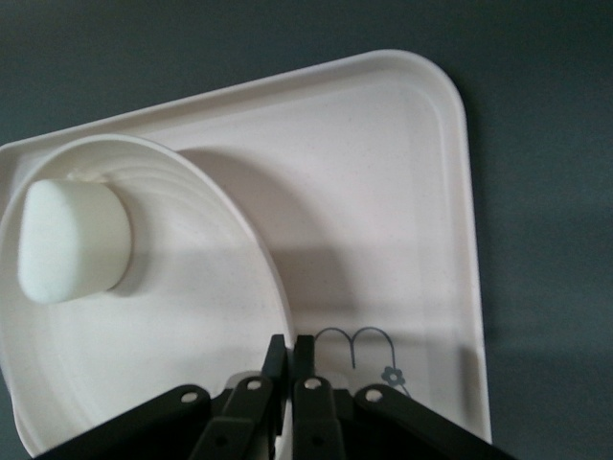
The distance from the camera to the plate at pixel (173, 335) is 7.8 inches.
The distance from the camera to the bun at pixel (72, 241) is 6.4 inches.
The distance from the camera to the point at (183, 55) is 7.7 inches.
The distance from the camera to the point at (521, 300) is 5.9 inches.
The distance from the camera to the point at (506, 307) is 6.0 inches.
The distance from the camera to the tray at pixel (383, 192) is 6.5 inches.
